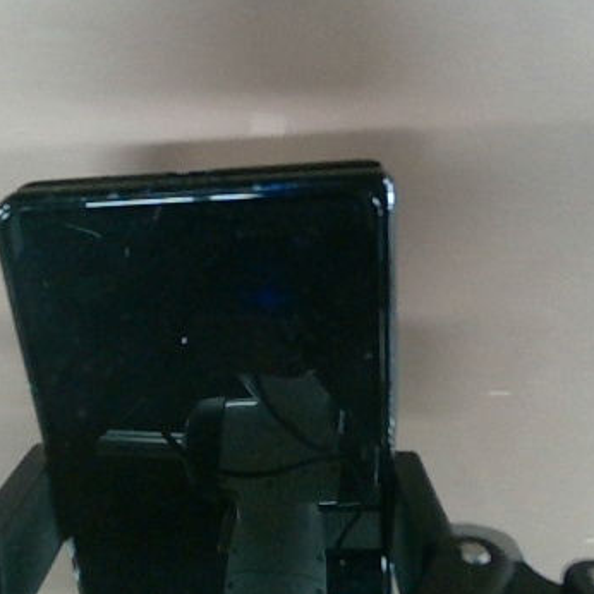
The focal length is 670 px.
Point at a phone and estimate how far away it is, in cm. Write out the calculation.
Location: (205, 315)
Endpoints: (35, 401), (393, 401)
Apparent span = 393 − 35 = 358 px
Real span ≈ 6.9 cm
Depth = focal length × real span / apparent span = 670 × 6.9 / 358 = 12.9 cm
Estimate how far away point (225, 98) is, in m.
0.166
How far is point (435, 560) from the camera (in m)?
0.109
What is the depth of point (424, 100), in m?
0.165
